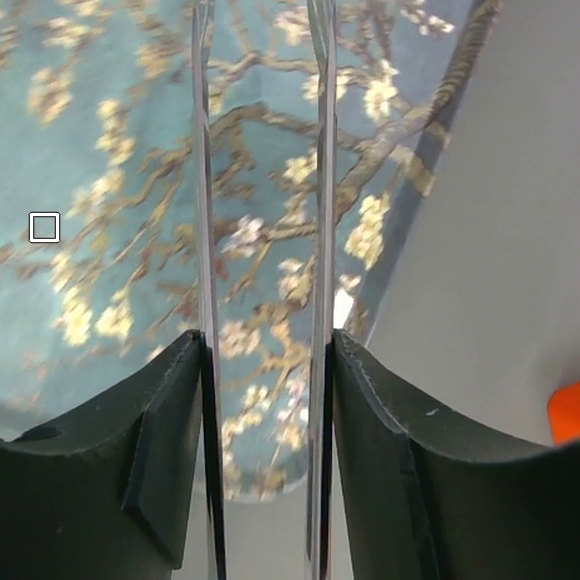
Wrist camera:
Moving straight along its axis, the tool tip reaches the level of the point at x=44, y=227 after 120 mm.
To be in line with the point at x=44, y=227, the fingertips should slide 127 mm left.
